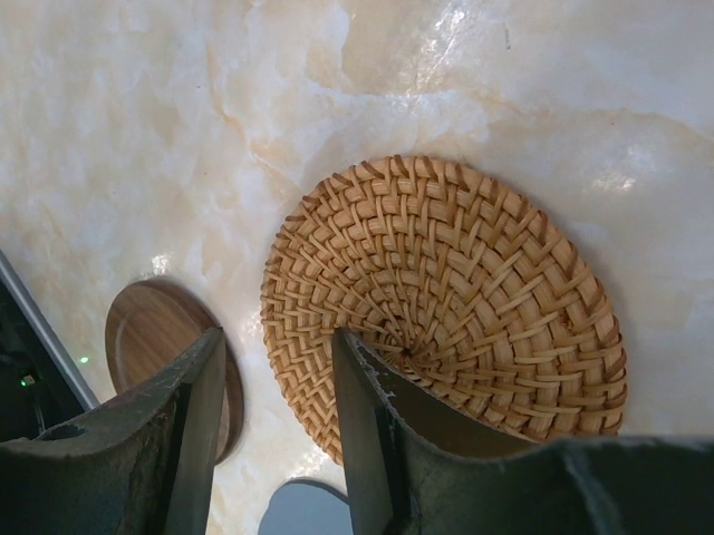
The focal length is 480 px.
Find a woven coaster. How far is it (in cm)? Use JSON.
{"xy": [418, 256], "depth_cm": 13.1}
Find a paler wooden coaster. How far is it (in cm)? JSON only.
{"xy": [158, 320], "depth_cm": 21.1}
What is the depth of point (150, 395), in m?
0.092
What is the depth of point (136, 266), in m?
0.223
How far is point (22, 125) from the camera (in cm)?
26.1
